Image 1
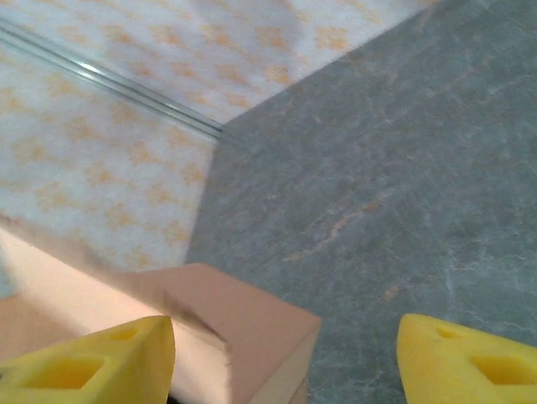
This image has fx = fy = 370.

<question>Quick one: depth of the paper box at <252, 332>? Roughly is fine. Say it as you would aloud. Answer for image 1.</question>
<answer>Twenty-one centimetres</answer>
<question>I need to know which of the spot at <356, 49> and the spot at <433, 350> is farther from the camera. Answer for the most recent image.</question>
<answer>The spot at <356, 49></answer>
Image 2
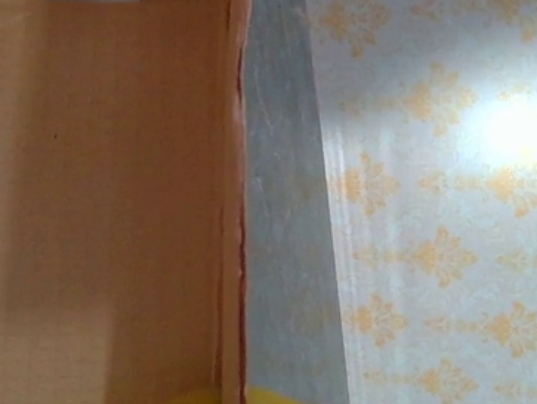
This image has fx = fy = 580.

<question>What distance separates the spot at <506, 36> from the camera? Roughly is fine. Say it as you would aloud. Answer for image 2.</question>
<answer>Forty-three centimetres</answer>
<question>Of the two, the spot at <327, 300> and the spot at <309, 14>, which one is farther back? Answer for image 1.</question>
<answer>The spot at <309, 14></answer>
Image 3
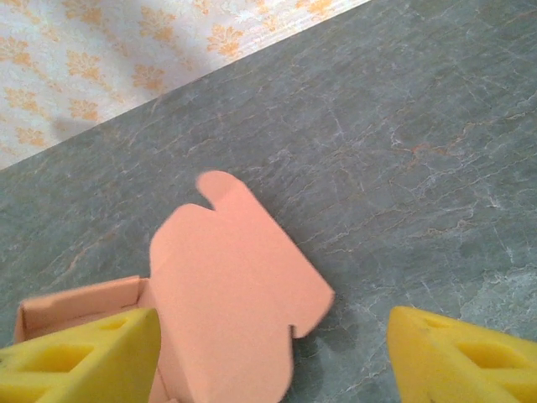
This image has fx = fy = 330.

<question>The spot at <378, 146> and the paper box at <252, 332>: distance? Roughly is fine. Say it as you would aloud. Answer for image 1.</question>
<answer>Thirty centimetres</answer>
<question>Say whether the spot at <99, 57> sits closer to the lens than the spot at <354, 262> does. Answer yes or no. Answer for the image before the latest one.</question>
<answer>Yes</answer>
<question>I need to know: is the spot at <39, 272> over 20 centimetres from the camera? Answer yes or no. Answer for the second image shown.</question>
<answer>No</answer>
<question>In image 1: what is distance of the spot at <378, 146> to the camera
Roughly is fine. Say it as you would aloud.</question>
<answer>Forty-three centimetres</answer>
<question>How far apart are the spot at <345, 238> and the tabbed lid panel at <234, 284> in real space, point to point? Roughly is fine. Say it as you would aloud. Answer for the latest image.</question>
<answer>Eleven centimetres</answer>
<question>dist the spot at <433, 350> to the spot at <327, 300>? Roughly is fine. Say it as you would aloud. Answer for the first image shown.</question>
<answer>Thirty-six centimetres</answer>
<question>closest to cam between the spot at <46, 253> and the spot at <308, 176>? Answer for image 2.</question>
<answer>The spot at <46, 253></answer>
